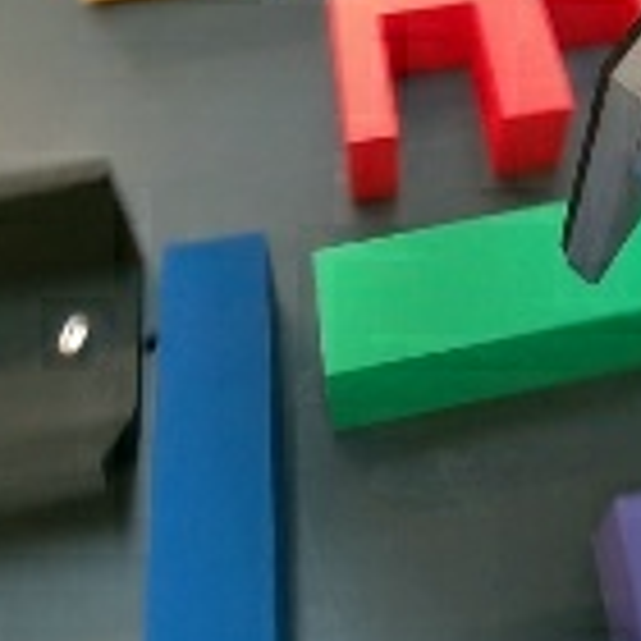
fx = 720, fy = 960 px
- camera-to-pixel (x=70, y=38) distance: 35.4 cm
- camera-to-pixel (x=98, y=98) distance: 33.8 cm
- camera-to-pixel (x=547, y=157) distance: 29.7 cm
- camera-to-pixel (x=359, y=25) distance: 30.2 cm
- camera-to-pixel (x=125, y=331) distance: 28.4 cm
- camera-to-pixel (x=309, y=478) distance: 26.3 cm
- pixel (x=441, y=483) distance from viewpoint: 25.7 cm
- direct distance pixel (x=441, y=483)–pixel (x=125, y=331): 12.7 cm
